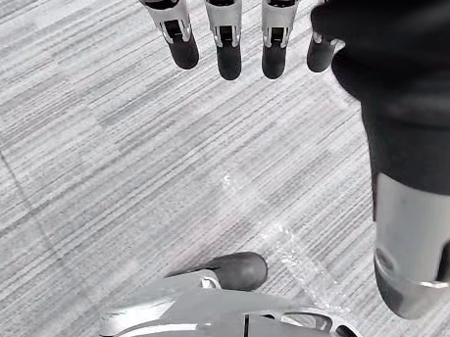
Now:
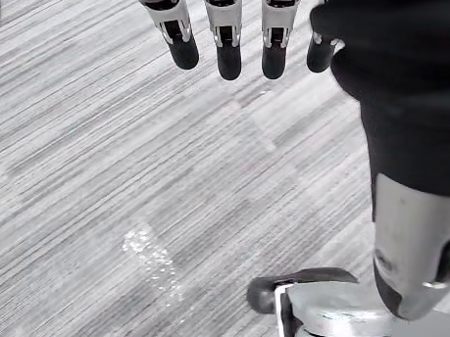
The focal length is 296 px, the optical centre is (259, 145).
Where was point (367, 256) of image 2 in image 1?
hidden
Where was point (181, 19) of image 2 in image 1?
on the gripper
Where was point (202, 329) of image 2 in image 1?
[302, 255]
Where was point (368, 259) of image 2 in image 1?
hidden
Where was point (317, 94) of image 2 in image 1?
hidden
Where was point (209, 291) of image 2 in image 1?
[303, 226]
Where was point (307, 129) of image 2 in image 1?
hidden
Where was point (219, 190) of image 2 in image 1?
[301, 139]
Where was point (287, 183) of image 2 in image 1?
[360, 134]
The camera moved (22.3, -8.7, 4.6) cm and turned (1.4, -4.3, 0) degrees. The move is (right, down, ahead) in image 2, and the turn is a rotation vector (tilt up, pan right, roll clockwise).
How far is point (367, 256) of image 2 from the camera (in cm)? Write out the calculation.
In image 1: hidden, so can't triangulate
Depth ≈ 57.1 cm
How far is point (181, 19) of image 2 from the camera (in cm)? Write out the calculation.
In image 1: it moves with the camera, so can't triangulate
Depth ≈ 14.1 cm
